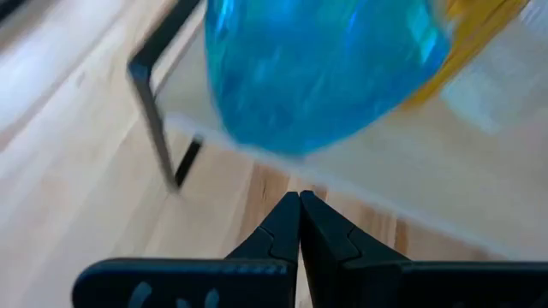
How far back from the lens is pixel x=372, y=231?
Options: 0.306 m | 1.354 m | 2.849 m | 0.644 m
0.306 m
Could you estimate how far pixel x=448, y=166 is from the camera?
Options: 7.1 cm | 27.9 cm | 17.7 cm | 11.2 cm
17.7 cm
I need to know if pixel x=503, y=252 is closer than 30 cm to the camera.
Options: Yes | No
Yes
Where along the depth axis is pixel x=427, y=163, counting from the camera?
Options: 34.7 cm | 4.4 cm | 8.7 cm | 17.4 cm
17.4 cm
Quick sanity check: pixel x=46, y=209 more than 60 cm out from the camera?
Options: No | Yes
No
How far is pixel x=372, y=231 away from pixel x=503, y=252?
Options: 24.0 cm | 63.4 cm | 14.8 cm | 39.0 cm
14.8 cm
